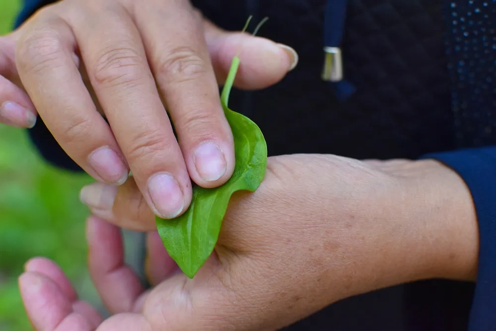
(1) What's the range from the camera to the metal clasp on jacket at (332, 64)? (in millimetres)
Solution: 290
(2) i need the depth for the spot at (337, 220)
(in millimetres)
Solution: 225
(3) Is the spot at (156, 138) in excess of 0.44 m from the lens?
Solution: no
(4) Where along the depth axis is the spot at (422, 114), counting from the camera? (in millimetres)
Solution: 308
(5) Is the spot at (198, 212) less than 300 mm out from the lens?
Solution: yes
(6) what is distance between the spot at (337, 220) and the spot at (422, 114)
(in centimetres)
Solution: 11
